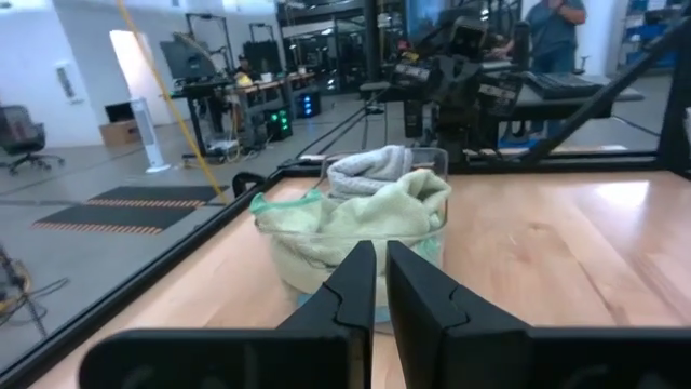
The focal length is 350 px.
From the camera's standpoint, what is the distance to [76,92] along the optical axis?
5019 millimetres

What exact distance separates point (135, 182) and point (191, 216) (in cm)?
161.9

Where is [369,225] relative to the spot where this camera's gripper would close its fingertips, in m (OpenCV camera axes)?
(0.010, 0.007, 0.217)

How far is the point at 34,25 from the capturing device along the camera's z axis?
471.0cm

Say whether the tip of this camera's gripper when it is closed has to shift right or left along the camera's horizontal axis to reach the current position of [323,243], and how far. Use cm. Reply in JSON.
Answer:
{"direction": "left", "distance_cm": 3.1}

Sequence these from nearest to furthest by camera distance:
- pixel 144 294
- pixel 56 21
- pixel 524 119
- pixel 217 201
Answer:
pixel 144 294 < pixel 524 119 < pixel 217 201 < pixel 56 21

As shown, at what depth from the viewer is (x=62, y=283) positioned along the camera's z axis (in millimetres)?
2120

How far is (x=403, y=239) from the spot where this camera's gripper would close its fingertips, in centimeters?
18.4

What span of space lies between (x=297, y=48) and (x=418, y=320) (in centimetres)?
568.1

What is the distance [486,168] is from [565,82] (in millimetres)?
549

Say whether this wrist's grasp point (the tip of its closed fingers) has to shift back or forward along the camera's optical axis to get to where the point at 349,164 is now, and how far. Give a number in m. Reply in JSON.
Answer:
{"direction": "forward", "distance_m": 0.305}

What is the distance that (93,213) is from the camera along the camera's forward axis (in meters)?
3.193

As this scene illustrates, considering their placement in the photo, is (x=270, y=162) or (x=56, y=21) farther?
(x=56, y=21)

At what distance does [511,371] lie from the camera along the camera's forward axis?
3.9cm

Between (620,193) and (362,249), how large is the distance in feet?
1.886

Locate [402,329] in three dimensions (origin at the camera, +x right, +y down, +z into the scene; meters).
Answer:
(0.013, 0.032, 0.084)

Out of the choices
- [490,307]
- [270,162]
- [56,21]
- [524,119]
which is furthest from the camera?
[56,21]

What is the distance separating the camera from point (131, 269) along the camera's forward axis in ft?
7.202

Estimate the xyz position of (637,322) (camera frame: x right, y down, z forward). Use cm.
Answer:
(24.2, 10.4, 28.9)

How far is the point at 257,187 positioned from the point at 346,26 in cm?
502.4

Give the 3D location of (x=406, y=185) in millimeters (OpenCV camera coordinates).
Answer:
(52, -11, 313)

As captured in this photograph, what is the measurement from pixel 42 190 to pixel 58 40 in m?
2.283

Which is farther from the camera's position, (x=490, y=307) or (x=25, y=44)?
(x=25, y=44)

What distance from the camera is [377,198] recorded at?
1.070 ft

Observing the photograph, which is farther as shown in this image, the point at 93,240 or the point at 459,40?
the point at 93,240

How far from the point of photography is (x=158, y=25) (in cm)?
457.0

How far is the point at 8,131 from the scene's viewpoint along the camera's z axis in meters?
4.640
